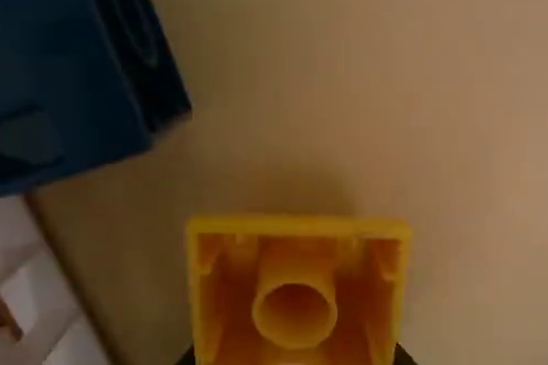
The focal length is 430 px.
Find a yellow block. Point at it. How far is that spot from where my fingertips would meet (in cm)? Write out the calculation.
Where the fingertips would meet: at (293, 357), depth ≈ 9.5 cm
Yellow block: at (293, 353), depth ≈ 6.9 cm
Forward = object depth - fingertip depth = 6.9 - 9.5 = -2.6 cm
Right of the fingertips ≈ 0.0 cm
Down from the fingertips ≈ -1.0 cm
Straight-line distance = √(forward² + right² + down²) = √((-2.6)² + 0.0² + (-1.0)²) = 2.8 cm
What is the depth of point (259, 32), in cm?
7.4
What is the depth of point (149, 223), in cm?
8.9
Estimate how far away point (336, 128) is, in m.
0.08
